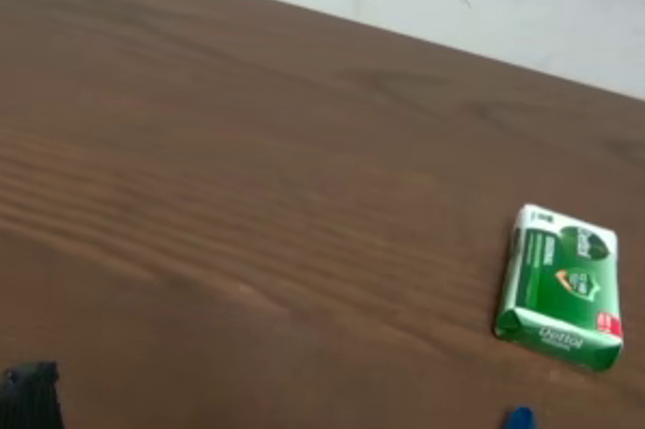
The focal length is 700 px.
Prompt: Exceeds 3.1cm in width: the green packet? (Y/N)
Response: Y

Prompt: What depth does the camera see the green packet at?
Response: around 33.1cm

